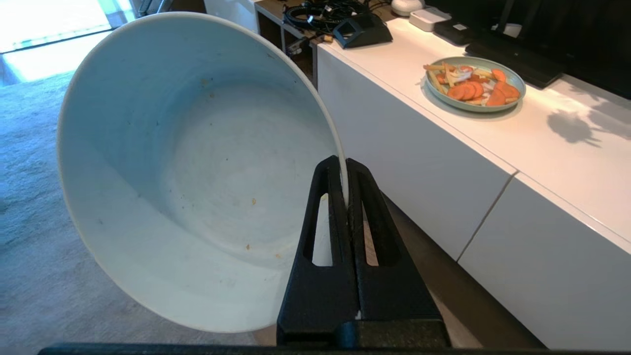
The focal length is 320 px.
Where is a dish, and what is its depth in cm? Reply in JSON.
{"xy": [480, 88], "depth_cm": 64.4}
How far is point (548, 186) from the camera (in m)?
0.496
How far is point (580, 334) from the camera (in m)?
0.535
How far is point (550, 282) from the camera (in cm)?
54.1
